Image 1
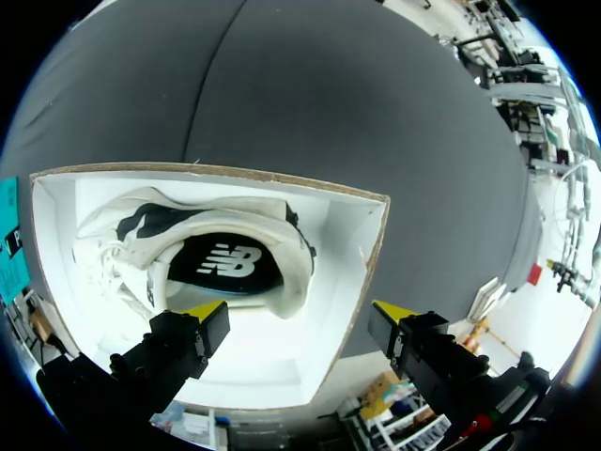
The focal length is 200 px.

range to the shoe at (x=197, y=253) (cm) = 16.6
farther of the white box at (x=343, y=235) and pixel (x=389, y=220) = pixel (x=389, y=220)
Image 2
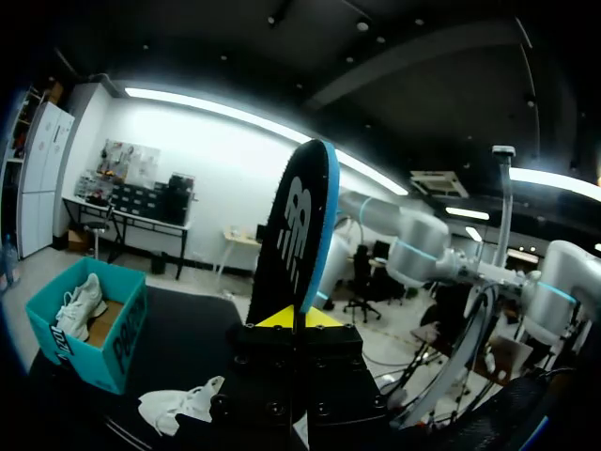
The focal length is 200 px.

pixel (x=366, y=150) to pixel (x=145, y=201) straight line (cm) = 392.1
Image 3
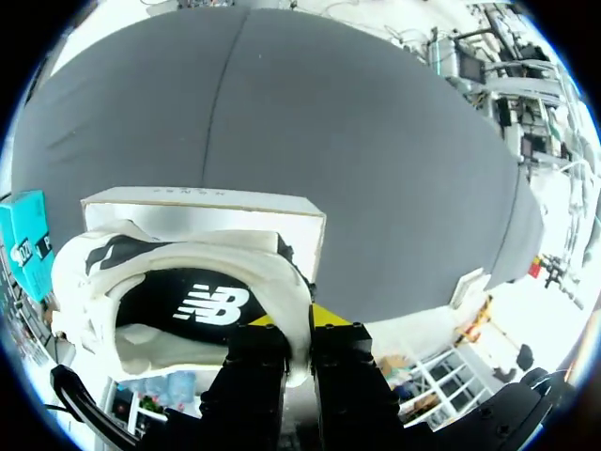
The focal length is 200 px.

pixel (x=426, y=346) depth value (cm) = 232.7
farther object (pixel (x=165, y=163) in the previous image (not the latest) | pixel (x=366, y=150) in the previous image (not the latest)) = pixel (x=366, y=150) in the previous image (not the latest)
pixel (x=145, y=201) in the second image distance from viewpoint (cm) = 201.4
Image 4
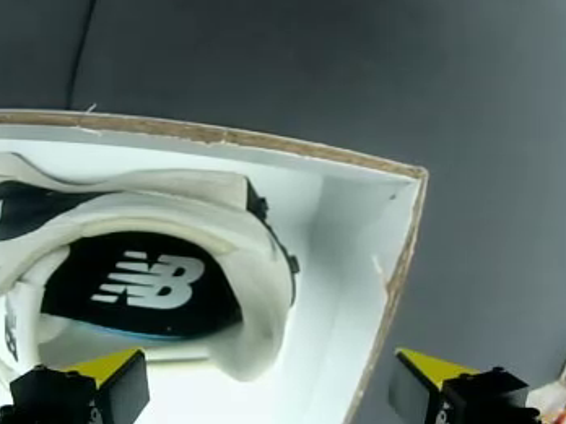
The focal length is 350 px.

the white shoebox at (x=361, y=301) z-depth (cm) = 16.3
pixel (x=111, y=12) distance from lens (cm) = 16.9
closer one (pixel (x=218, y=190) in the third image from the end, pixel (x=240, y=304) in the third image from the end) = pixel (x=240, y=304) in the third image from the end
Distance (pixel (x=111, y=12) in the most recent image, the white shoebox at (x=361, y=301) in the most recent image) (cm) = 22.4
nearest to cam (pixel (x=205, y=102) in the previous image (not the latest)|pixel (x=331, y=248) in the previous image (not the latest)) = pixel (x=205, y=102) in the previous image (not the latest)
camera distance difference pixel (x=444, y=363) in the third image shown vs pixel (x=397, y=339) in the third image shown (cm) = 61.5
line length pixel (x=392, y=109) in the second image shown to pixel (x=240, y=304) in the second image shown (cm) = 358.8
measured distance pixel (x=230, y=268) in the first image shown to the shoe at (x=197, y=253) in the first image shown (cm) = 3.5
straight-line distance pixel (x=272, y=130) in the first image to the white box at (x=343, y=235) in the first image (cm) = 13.3
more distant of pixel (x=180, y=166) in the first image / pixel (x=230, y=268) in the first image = pixel (x=230, y=268) in the first image
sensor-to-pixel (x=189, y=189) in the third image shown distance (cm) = 27.0
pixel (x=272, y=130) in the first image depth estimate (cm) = 19.2
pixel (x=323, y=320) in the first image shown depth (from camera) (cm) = 21.0
